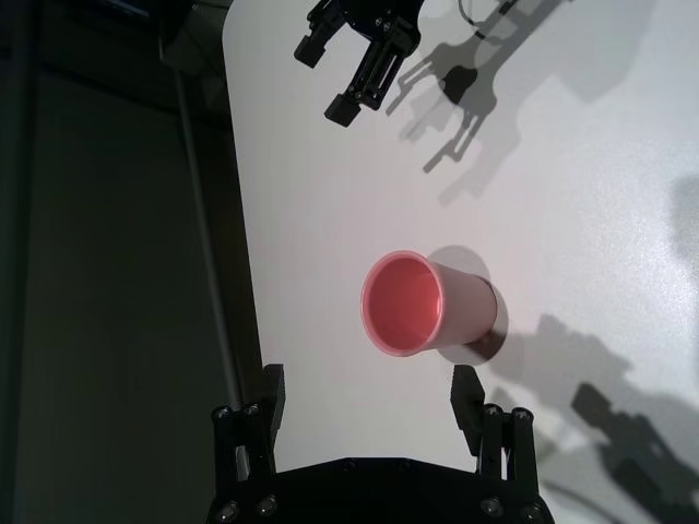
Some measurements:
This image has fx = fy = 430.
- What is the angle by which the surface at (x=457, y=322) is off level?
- roughly 83°
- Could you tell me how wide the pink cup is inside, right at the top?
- roughly 0.06 m
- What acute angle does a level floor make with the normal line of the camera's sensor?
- roughly 44°
